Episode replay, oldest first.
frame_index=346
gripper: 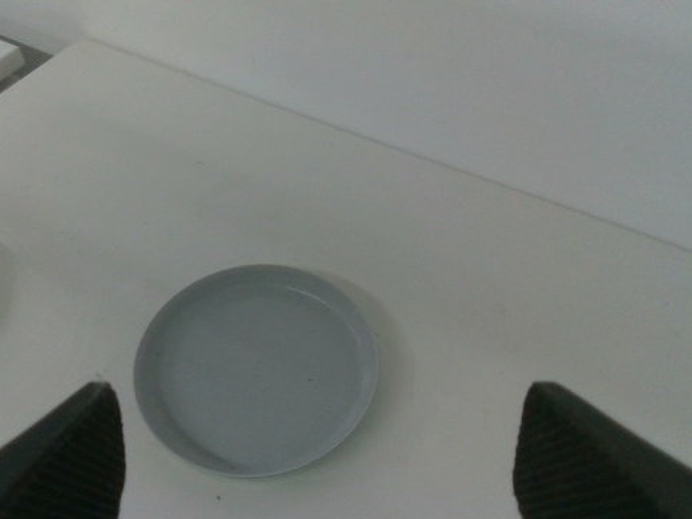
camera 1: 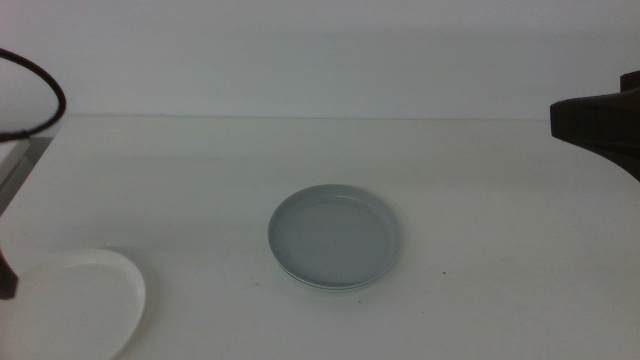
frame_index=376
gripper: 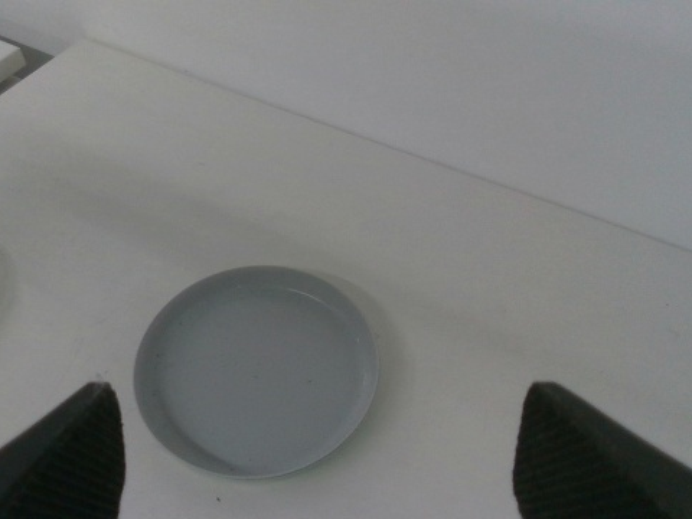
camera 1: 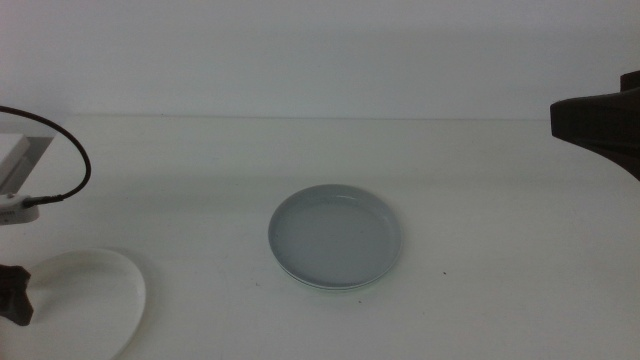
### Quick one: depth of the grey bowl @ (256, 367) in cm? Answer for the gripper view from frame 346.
Approximately 51.5 centimetres.

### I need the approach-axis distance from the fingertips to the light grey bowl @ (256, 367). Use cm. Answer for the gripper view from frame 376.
Approximately 35.5 centimetres.

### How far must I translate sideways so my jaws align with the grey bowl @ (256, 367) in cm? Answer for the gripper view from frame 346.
Left: 3.2 centimetres.

